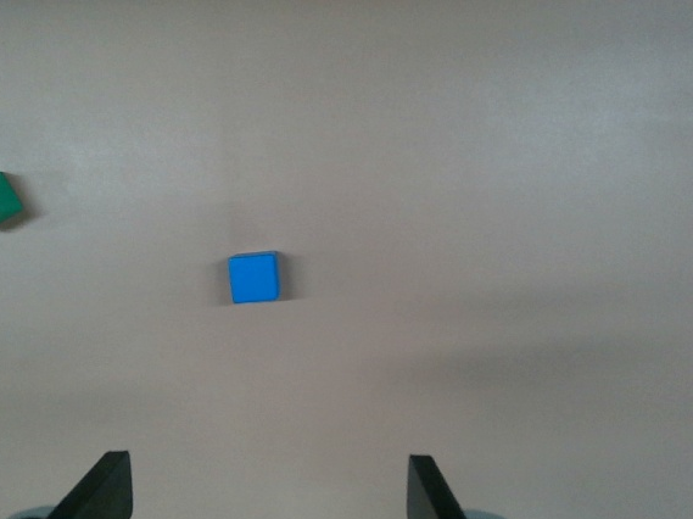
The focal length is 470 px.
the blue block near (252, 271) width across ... 50 mm.
